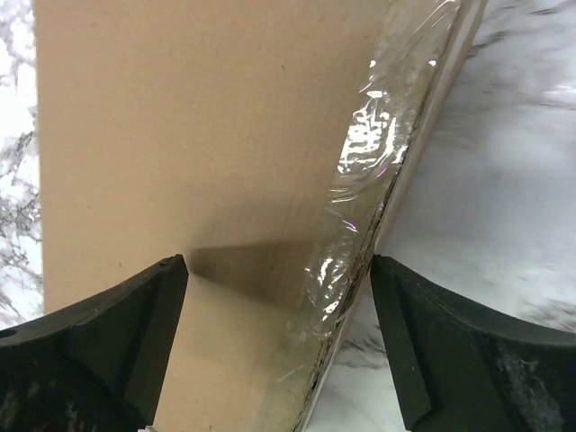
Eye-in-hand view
Question: Say the depth of the spot at 551,141. Answer in a sentence.
Answer: Its depth is about 136 mm.

Question: distance from the spot at 284,356 to the spot at 551,141? Answer in a sentence.
Answer: My estimate is 137 mm.

Question: From where this photo was taken, how far away is the spot at 526,164? Tell me briefly.
Answer: 141 mm or so.

Question: Determine whether the spot at 284,356 or the spot at 324,190 is closer to the camera. Answer in a sentence.
Answer: The spot at 324,190 is closer.

